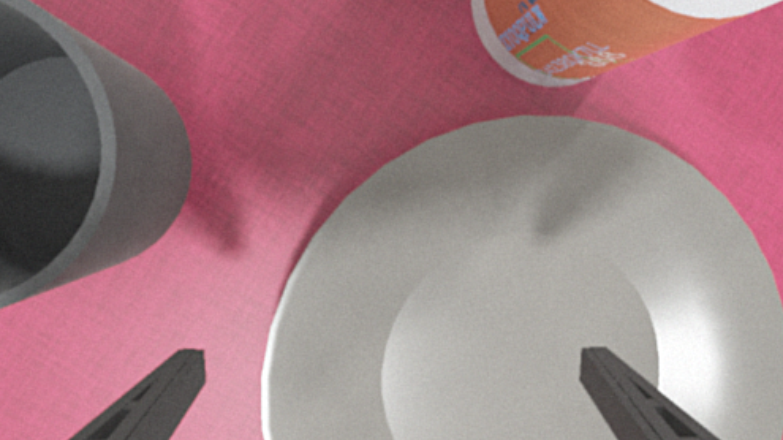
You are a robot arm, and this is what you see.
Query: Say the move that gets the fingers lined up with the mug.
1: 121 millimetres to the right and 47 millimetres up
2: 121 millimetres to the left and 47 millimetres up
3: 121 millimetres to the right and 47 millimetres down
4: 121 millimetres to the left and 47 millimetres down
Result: 2
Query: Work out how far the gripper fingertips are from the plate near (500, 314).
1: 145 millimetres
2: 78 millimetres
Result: 2
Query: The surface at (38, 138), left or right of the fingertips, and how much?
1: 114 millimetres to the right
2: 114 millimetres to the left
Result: 2
